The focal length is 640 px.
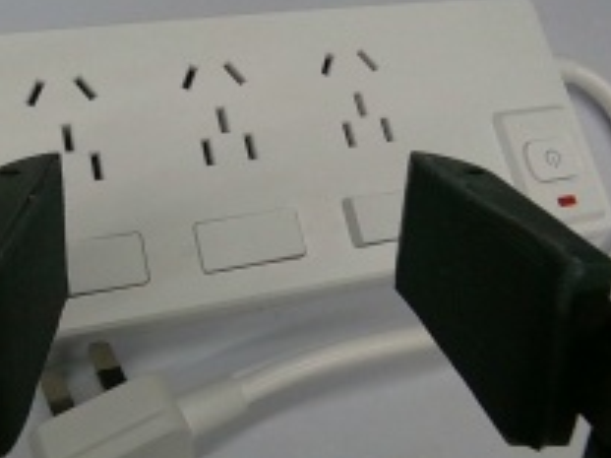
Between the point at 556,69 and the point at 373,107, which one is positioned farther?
the point at 556,69

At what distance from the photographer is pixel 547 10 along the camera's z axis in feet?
0.874

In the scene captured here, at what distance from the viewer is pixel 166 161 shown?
0.169 metres

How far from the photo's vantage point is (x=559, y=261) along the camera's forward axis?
8.2 centimetres

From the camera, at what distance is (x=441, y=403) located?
209 millimetres

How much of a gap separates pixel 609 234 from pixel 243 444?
150 millimetres

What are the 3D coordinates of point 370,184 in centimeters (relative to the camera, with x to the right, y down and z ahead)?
(1.8, -1.3, 19.0)

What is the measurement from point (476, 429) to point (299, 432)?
57mm

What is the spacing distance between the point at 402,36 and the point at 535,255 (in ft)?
0.453

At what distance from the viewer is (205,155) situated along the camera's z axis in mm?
174

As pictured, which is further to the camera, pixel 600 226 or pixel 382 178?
pixel 600 226

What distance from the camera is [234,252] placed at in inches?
6.69

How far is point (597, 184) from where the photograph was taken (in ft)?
0.714

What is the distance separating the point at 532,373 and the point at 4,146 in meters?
0.132

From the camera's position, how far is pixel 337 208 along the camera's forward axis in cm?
18.5

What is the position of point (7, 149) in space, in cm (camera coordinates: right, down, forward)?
(-7.7, -2.1, 15.5)

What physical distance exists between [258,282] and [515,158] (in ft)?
0.301

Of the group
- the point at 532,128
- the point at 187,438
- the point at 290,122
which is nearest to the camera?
the point at 187,438

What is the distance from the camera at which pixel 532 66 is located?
0.223 metres

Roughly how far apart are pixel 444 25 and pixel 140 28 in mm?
99

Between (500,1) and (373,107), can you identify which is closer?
(373,107)

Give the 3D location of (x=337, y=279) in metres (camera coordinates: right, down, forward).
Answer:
(0.008, 0.013, 0.180)

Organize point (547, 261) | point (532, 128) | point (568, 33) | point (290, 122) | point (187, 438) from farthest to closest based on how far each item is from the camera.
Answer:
point (568, 33) > point (532, 128) > point (290, 122) > point (187, 438) > point (547, 261)
